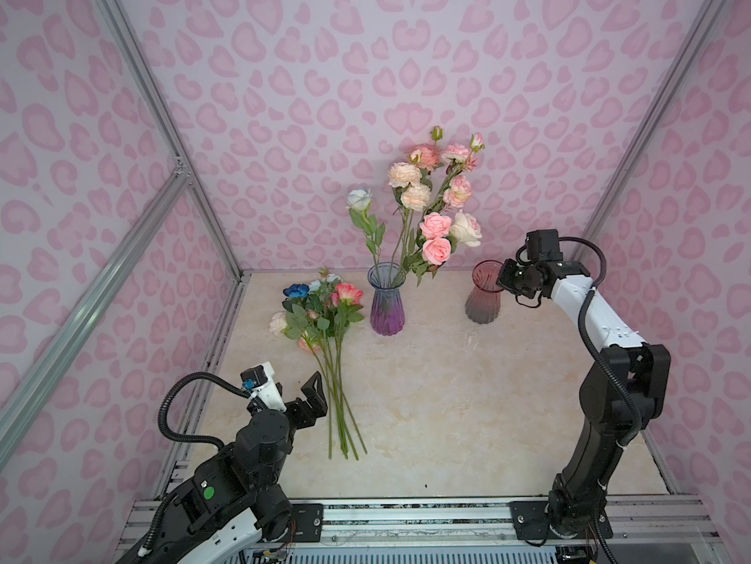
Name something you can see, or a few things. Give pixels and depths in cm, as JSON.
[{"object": "purple blue glass vase", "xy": [387, 278], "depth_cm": 96.1}, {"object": "peach rose stem", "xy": [406, 181], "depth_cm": 78.6}, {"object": "pale blue white rose stem", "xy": [358, 201], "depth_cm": 84.9}, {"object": "pink multi bloom rose stem", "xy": [456, 190], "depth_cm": 76.7}, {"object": "aluminium diagonal frame bar", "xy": [120, 257], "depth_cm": 71.6}, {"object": "aluminium base rail", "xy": [375, 522], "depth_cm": 76.5}]
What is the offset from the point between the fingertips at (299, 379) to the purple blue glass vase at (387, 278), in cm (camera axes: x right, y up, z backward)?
18.1, 22.0, -25.0
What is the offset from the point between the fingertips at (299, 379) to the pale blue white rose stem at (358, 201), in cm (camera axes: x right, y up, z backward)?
11.0, 39.7, -13.8
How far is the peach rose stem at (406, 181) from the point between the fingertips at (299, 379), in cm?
48.5
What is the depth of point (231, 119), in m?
0.882
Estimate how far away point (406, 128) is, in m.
0.908
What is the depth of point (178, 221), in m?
0.949
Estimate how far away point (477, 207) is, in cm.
108.6
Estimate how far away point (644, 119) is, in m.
0.876
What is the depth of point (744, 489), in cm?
68.0
